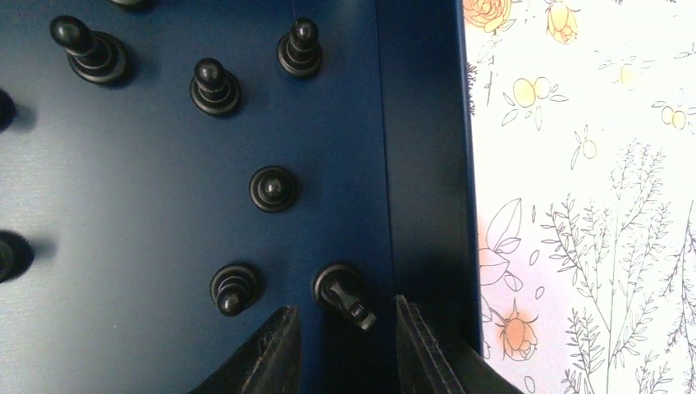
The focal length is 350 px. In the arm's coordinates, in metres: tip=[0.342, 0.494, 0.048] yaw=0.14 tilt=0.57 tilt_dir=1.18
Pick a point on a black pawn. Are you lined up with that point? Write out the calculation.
Black pawn: at (300, 55)
Where the gripper would land: (353, 322)
Offset right in the picture: about -0.013 m
Offset up in the picture: about 0.082 m
Picture right, in the arm's axes = (cos(yaw), sin(yaw)) = (cos(0.14), sin(0.14)) = (0.990, 0.140)
Picture up, in the arm's axes = (-sin(yaw), cos(yaw)) = (-0.140, 0.990)
Move = offset right * picture right + offset up * picture up = -0.013 * (0.990, 0.140) + 0.082 * (-0.140, 0.990) = (-0.024, 0.079) m
Target = tip + move = (0.342, 0.494) + (-0.024, 0.079) = (0.318, 0.573) m
Distance to move = sqrt((-0.024)^2 + 0.079^2) = 0.083 m
Lined up (within 0.02 m)? 0.083 >= 0.02, so no
